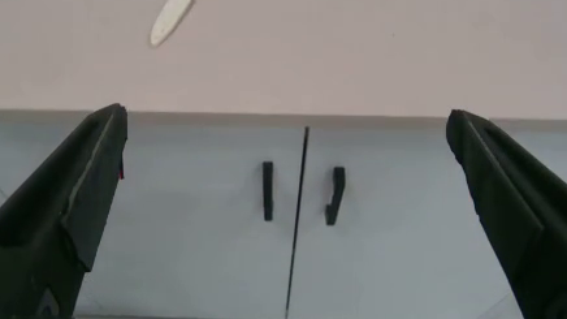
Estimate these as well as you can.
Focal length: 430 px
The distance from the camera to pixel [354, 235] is 24.0 inches.
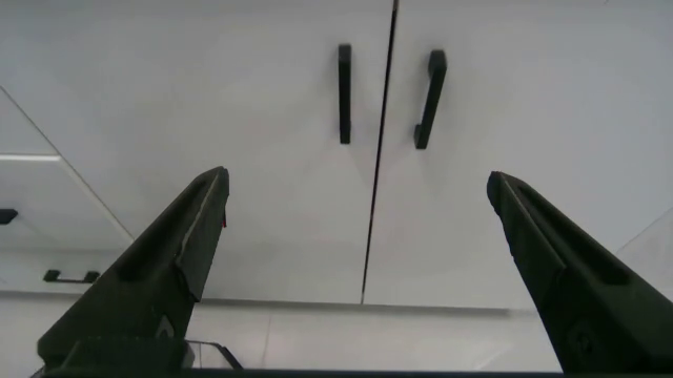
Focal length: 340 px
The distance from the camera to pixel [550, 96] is 12.8 inches.
